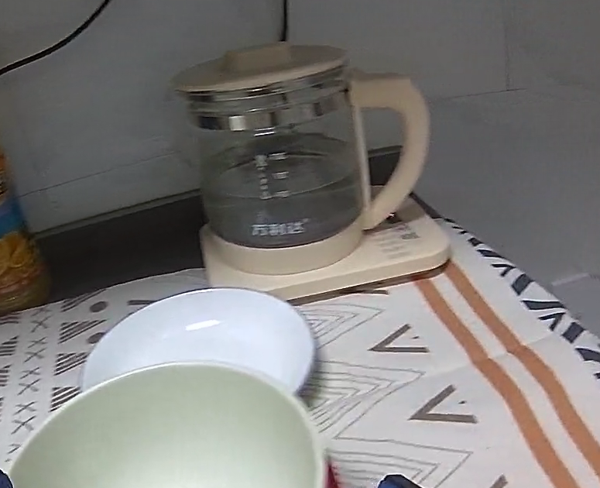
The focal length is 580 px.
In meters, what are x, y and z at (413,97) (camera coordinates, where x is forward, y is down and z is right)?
(0.477, -0.126, 0.099)

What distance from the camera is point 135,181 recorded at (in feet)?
2.006

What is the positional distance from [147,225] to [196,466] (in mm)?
368

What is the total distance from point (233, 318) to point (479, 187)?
44.3cm

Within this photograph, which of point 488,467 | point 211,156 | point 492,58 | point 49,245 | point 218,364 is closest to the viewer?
point 218,364

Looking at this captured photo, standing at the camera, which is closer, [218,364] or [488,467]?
[218,364]

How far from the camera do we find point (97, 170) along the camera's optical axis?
591 mm

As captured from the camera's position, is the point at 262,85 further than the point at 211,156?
No

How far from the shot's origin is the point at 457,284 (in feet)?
1.635

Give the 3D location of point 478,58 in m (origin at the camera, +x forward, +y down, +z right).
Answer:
(0.668, -0.232, 0.225)

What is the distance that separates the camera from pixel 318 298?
1.639 ft

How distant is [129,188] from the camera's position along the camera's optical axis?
2.010ft

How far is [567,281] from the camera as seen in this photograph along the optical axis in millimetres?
890

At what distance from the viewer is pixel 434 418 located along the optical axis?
1.192 ft

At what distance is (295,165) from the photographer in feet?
1.475

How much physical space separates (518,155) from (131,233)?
51.7 cm

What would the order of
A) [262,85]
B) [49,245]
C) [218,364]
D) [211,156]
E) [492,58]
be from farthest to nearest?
[492,58] > [49,245] > [211,156] > [262,85] > [218,364]

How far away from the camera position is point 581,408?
1.164 feet

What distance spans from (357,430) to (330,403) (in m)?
0.032

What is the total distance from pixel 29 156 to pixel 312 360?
0.382m

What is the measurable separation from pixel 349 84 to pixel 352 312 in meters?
0.188

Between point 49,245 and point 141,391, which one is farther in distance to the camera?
point 49,245

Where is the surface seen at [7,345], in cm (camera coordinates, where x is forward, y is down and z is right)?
(48.6, 9.1, -27.4)
